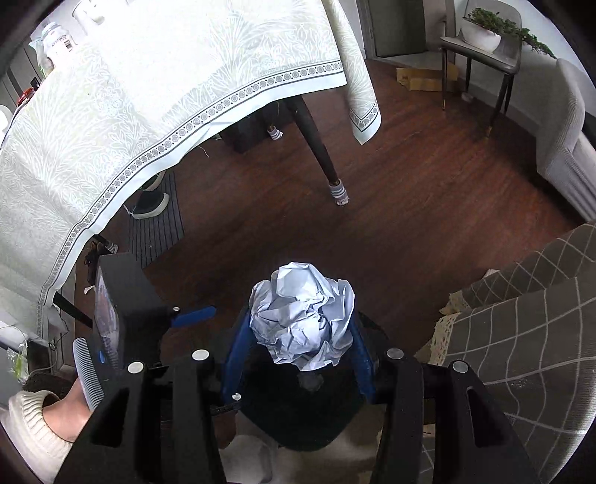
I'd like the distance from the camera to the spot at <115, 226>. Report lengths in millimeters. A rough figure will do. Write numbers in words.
one thousand ninety-three millimetres

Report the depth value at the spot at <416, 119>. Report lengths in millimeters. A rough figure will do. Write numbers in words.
eight hundred eighty-eight millimetres

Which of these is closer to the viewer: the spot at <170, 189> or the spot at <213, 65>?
the spot at <213, 65>

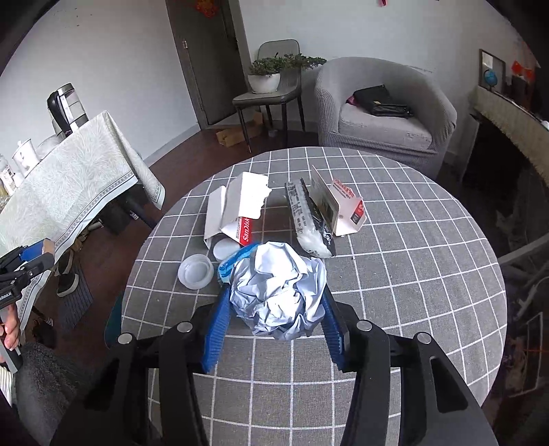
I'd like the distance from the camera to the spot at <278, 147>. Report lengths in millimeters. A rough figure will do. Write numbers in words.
one thousand five hundred sixteen millimetres

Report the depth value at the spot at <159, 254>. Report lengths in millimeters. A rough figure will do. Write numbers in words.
two hundred forty-seven millimetres

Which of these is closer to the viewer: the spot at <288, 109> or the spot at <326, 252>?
the spot at <326, 252>

